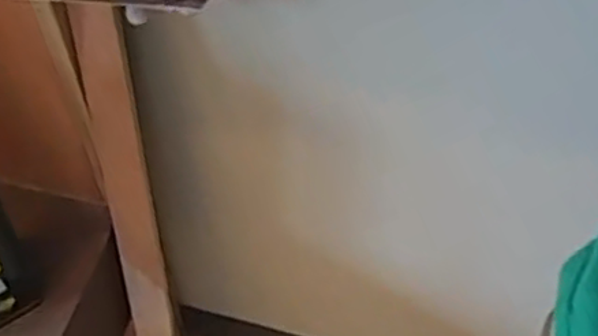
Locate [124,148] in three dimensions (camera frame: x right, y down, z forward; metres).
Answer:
(-0.186, -0.021, 0.864)

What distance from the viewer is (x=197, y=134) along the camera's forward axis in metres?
0.91

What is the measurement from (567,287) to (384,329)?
2.337ft

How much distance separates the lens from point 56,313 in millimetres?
889

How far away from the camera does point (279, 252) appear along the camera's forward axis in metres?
1.07

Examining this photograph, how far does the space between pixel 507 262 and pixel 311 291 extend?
0.39m

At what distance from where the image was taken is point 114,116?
824mm

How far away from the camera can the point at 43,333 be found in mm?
878

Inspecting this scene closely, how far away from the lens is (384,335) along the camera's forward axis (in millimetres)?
1166

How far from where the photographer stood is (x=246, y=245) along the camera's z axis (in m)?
1.08

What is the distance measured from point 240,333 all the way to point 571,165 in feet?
2.44

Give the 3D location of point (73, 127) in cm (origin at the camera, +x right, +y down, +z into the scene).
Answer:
(-25.0, -4.5, 89.5)

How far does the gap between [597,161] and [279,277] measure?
543 millimetres

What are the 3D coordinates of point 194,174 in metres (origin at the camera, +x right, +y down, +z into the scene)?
(-0.126, 0.007, 0.983)

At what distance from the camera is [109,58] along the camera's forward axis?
756mm

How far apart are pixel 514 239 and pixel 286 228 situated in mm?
330

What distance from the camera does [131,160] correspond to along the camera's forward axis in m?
0.88

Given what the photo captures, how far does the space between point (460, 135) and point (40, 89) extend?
454 millimetres
